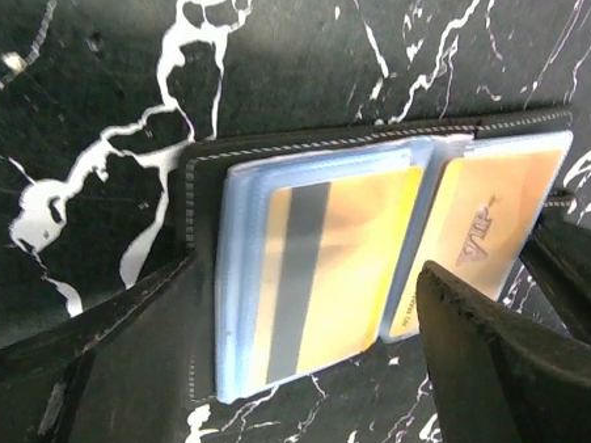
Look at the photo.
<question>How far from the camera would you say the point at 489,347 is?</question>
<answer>~3.4 in</answer>
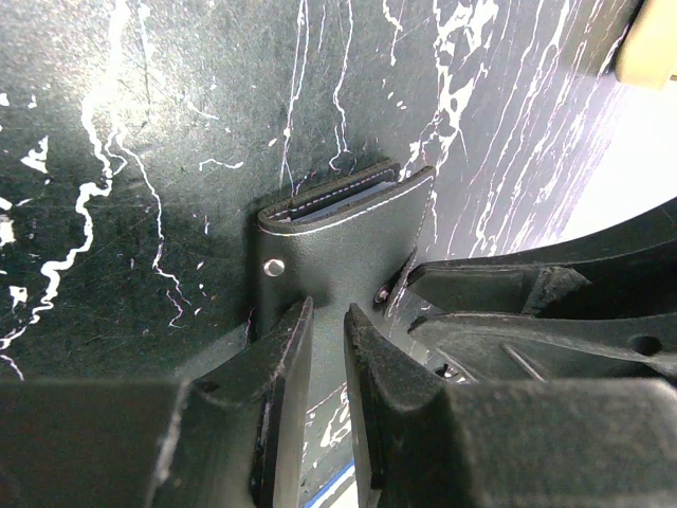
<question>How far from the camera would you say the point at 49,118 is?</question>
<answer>~2.9 in</answer>
